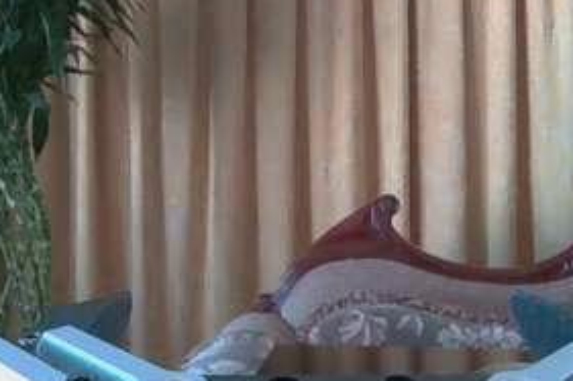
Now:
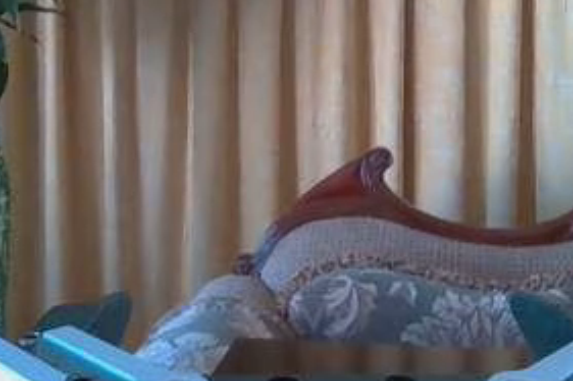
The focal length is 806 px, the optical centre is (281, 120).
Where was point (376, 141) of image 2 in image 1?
[384, 189]
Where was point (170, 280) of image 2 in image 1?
[193, 318]
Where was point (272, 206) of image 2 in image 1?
[288, 251]
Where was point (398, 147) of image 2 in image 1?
[405, 195]
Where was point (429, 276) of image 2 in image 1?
[434, 310]
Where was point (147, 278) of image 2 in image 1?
[172, 316]
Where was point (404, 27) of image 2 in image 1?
[409, 85]
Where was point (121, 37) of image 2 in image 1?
[148, 96]
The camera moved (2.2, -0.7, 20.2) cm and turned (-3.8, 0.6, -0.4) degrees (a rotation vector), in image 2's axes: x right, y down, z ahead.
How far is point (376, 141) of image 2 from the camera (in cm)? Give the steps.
Same point in image 1: (384, 189)
Lens distortion: small
Without the rotation = (384, 189) rotated by (3.8, -0.6, 0.4) degrees = (375, 136)
Disparity in y = 136 − 141 = -5 px, too small to triangulate
Estimated depth ≈ 242.2 cm
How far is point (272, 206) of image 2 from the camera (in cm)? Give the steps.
Same point in image 1: (288, 251)
Lens distortion: small
Without the rotation = (288, 251) rotated by (3.8, -0.6, 0.4) degrees = (279, 197)
Disparity in y = 197 − 206 = -9 px, too small to triangulate
Estimated depth ≈ 247.1 cm
